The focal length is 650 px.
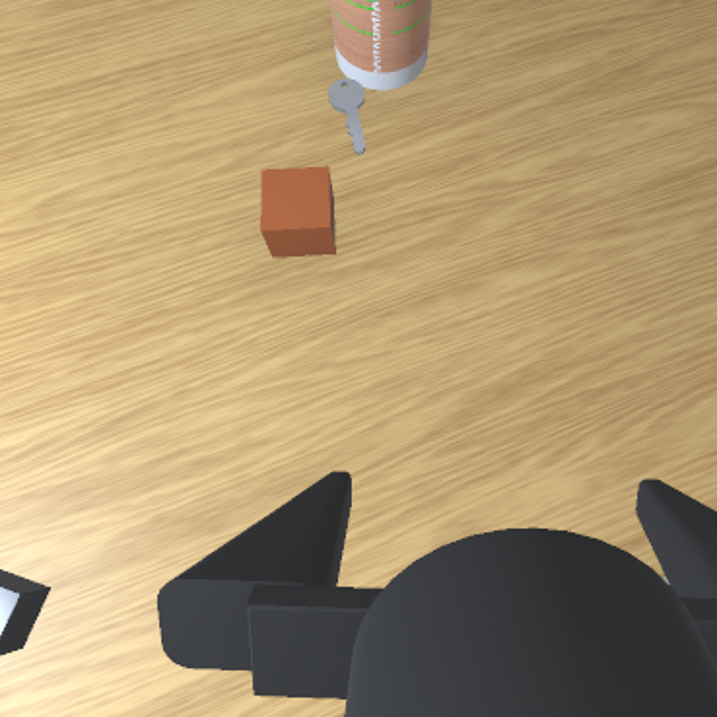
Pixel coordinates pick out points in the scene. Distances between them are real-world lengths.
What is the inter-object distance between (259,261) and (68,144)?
0.13 metres

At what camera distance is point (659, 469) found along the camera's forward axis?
0.30 m

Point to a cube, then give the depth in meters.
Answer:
(298, 212), 0.300 meters

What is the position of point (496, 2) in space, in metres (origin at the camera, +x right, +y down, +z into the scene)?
(0.083, -0.213, 0.363)

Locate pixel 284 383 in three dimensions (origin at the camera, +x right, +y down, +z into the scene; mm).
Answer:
(-34, 11, 314)

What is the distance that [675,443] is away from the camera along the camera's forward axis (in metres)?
0.30

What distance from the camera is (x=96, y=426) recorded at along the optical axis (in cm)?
31.3

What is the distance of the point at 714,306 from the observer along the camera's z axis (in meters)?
0.31

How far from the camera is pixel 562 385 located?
30.8cm

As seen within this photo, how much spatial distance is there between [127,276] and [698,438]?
11.30 inches

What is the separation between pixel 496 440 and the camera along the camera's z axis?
303 millimetres

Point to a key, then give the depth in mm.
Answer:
(350, 105), 346 mm

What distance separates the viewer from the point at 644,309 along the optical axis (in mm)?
314

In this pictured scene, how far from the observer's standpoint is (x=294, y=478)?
0.30 m
